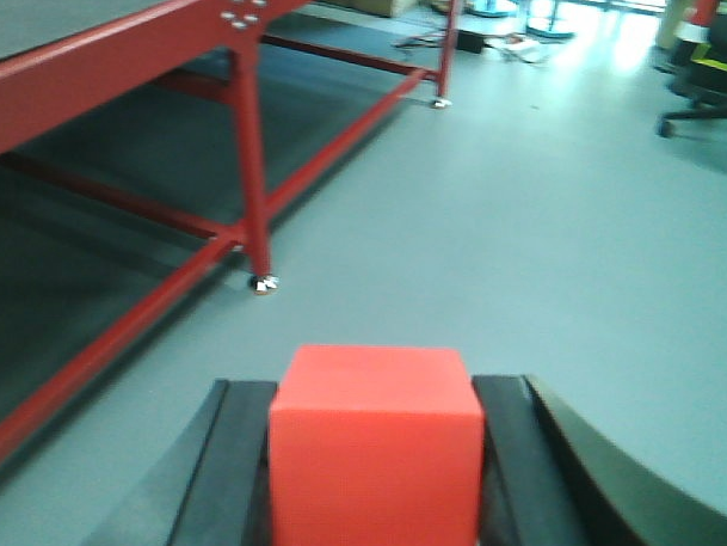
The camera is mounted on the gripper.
Find the depth of pixel (719, 367). Report lengths in m. Number only.
=> 1.42
Estimate depth: pixel (117, 540). Report lengths in m. Number only.
=> 0.08
Find the depth of pixel (647, 74). Report lengths in m. Number only.
=> 2.88
How far off is pixel (432, 312) from whoever took this picture (m)? Number only.
=> 1.54
i need the depth for pixel (518, 59)
Report lengths in m. Number only.
=> 3.02
Let me know how far beyond pixel (571, 452) pixel (718, 456) sits along the viewing direction. Report lengths in m. Number only.
=> 1.14
What is the Euclidean distance between pixel (647, 74) and pixel (719, 367) (m)? Number only.
=> 1.97
Straight-line distance, pixel (518, 59) to pixel (117, 540) (m)? Number only.
=> 3.27
